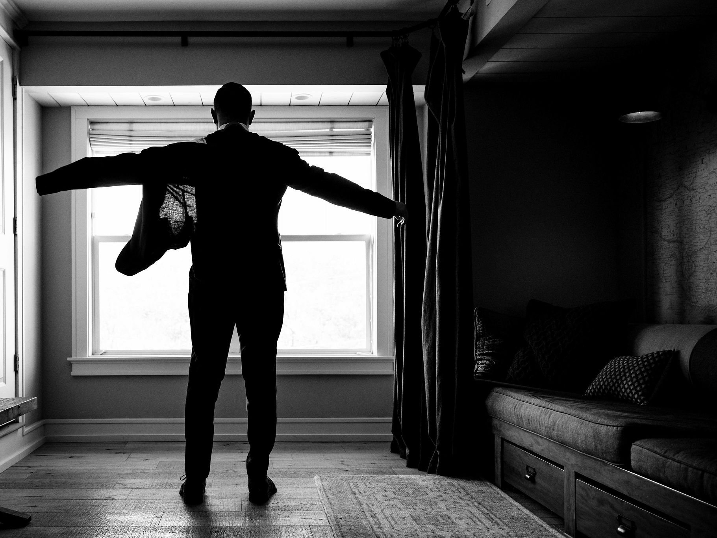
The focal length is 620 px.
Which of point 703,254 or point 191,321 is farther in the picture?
point 703,254

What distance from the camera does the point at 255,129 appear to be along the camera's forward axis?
13.3 feet

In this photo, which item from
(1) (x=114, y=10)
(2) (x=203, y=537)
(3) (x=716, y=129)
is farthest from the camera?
(1) (x=114, y=10)

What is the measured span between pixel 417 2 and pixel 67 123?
2329 mm

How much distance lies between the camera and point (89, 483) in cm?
287

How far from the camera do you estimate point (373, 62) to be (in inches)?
146

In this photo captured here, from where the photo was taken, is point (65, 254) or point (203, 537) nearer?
point (203, 537)

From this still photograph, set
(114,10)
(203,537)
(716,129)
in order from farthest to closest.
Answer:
(114,10), (716,129), (203,537)

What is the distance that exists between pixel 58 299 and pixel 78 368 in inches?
17.9

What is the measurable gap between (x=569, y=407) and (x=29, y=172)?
10.8ft

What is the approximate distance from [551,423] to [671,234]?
148cm

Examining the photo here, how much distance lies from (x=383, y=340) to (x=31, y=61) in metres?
2.69

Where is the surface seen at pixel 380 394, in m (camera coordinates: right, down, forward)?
(0.14, 0.80, 3.97)

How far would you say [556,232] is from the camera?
12.2 ft

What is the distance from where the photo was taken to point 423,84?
3.71 meters

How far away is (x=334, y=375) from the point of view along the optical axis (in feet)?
13.0

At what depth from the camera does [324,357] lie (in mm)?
3934

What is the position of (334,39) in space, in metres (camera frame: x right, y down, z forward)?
(-0.14, -1.37, 3.71)

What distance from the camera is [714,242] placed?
2817 millimetres

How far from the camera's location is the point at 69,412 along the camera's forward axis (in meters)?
3.91

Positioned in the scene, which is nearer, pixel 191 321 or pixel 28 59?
pixel 191 321

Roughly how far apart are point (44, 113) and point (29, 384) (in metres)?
1.71

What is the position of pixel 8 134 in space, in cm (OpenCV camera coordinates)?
(-194, -75, 345)
